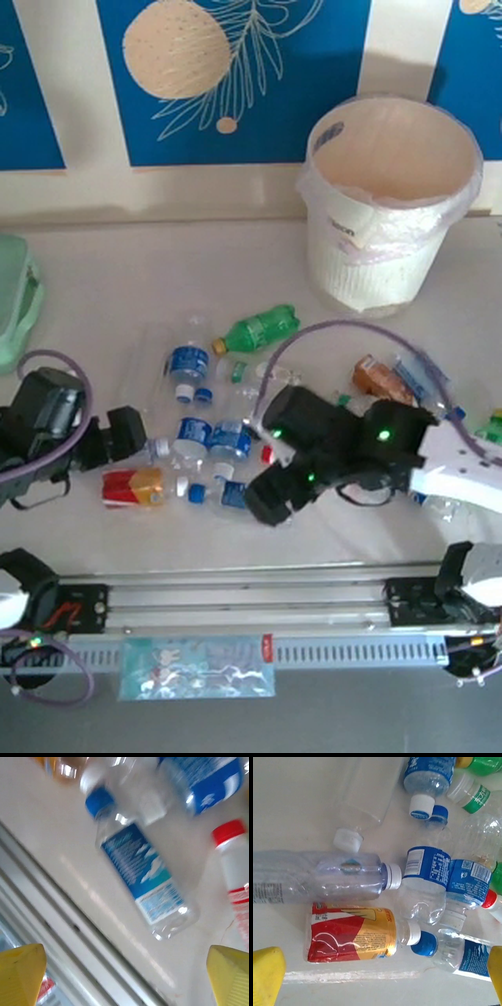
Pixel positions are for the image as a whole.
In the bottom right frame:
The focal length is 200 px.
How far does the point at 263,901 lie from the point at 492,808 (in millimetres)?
313

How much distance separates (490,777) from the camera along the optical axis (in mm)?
348

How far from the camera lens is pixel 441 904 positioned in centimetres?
23.4

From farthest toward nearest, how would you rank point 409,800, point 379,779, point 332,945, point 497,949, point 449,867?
1. point 409,800
2. point 449,867
3. point 379,779
4. point 332,945
5. point 497,949

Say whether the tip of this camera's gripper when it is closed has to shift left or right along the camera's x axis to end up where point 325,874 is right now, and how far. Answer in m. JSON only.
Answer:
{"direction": "left", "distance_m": 0.055}

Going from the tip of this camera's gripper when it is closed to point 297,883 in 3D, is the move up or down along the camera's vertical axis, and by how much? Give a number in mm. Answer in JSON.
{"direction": "up", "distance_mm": 33}

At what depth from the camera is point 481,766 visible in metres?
0.298

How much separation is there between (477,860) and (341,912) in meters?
0.184

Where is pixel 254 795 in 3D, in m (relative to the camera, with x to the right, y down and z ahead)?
(-0.137, -0.096, 0.228)

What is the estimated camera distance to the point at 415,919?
0.239 meters

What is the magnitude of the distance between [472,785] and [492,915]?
21.1 centimetres

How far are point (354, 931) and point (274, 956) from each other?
118 mm

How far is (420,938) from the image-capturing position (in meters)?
0.252

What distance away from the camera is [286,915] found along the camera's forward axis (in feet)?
0.773

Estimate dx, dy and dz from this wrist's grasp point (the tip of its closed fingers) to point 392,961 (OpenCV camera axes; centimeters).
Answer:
(1.6, 7.5, 18.4)

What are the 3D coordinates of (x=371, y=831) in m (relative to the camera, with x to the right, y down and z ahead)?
(-0.008, -0.067, 0.273)

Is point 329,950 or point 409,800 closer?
point 329,950

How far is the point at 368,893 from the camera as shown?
22.4 cm

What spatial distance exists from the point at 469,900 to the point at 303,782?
253mm

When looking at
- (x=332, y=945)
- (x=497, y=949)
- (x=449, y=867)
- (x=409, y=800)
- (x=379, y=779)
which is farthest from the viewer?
(x=409, y=800)

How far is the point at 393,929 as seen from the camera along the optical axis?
8.66 inches

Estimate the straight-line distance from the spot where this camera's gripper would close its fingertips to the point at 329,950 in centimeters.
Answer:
11.5

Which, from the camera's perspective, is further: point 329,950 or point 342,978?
point 342,978

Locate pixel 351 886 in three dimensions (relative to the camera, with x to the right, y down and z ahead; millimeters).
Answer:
(-26, 6, 212)

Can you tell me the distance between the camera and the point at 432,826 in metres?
0.259

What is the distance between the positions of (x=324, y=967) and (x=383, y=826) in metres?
0.196

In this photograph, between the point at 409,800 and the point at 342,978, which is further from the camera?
the point at 409,800
